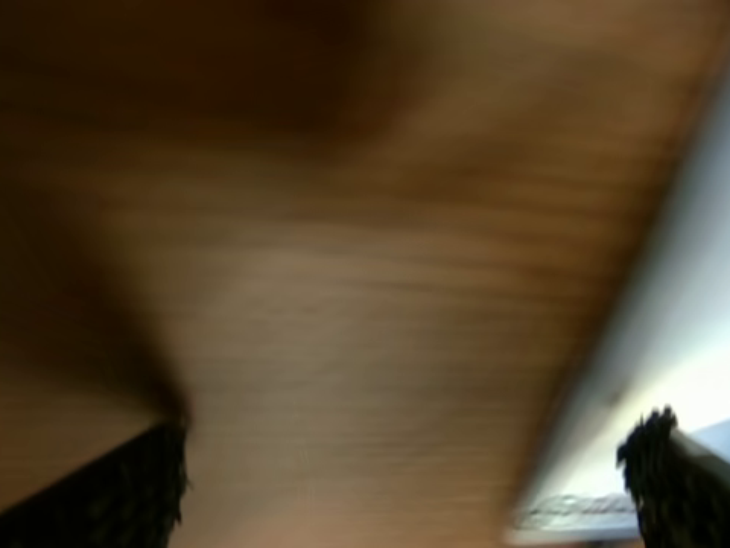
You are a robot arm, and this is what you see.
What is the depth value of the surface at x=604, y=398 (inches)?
4.5 inches from the camera.
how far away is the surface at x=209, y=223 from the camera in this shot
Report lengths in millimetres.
It's about 78 millimetres away.
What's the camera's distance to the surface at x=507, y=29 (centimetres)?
It's about 6.8 centimetres away.
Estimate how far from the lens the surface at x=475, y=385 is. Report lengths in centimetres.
The camera is 10.5 centimetres from the surface at x=475, y=385.
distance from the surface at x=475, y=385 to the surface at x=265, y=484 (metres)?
About 0.053 metres apart.
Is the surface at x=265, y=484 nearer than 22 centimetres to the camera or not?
Yes
